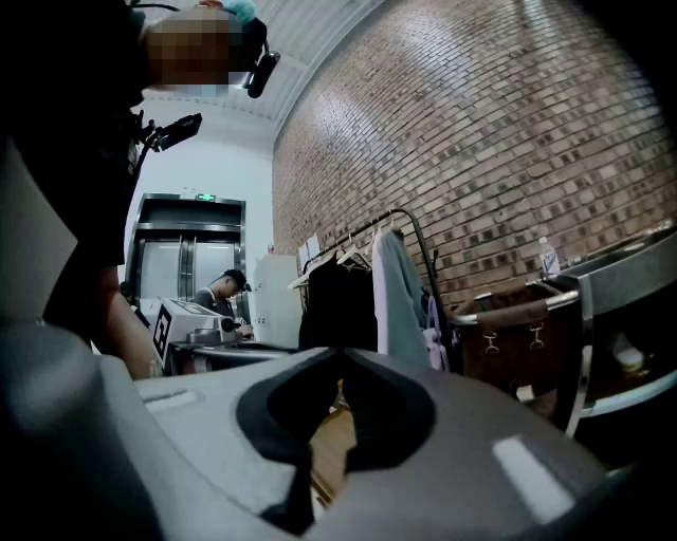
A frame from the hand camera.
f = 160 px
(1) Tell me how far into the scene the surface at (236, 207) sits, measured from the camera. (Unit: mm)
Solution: around 2533 millimetres
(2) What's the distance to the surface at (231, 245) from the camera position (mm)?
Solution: around 2527 millimetres
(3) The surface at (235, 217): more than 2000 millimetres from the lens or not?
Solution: yes
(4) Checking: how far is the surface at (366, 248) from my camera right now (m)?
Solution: around 1.130 metres
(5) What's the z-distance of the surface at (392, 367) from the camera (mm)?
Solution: around 76 millimetres
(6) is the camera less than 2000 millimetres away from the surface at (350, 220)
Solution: yes
